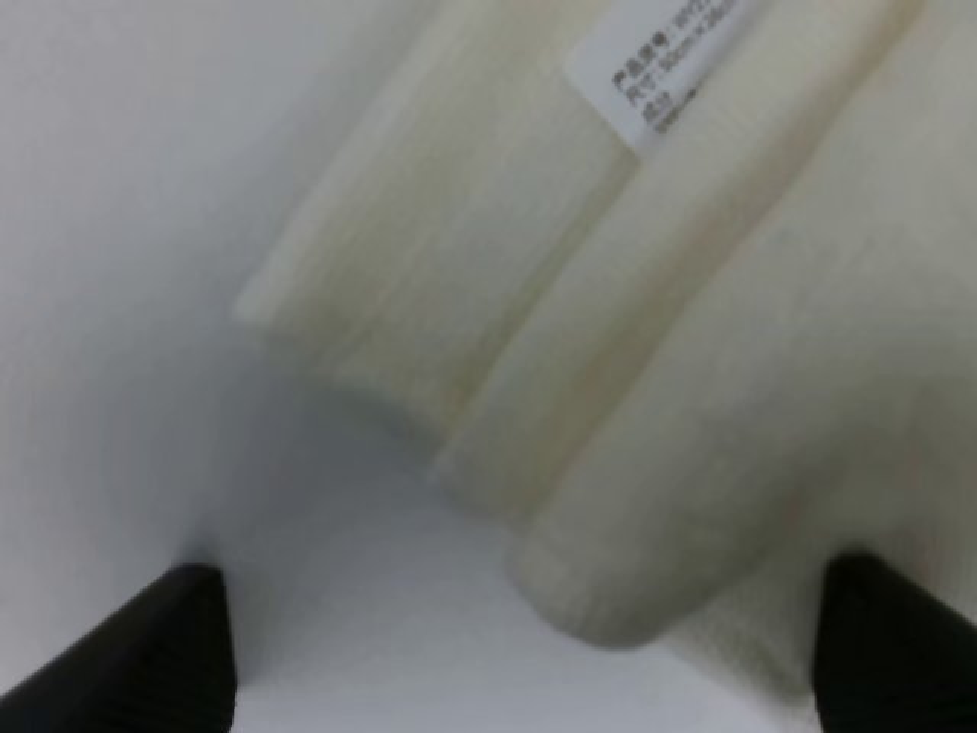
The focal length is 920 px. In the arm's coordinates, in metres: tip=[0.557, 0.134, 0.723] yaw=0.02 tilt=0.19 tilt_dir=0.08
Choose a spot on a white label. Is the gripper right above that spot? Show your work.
White label: pixel (649, 54)
Spot straight below the gripper: (519, 586)
Offset right in the picture ≈ 0.017 m
Offset up in the picture ≈ 0.068 m
Picture right, in the arm's axes = (cos(yaw), sin(yaw)) = (cos(0.02), sin(0.02)) = (1.000, 0.020)
Picture up, in the arm's axes = (-sin(yaw), cos(yaw)) = (-0.020, 1.000)
Move = offset right × picture right + offset up × picture up = 0.017 × (1.000, 0.020) + 0.068 × (-0.020, 1.000) = (0.016, 0.068) m
New position = tip + move = (0.557, 0.134) + (0.016, 0.068) = (0.573, 0.202) m
Length of the move = √(0.016² + 0.068²) = 0.070 m
Lined up (within 0.02 m)? 0.070 ≥ 0.02, so no
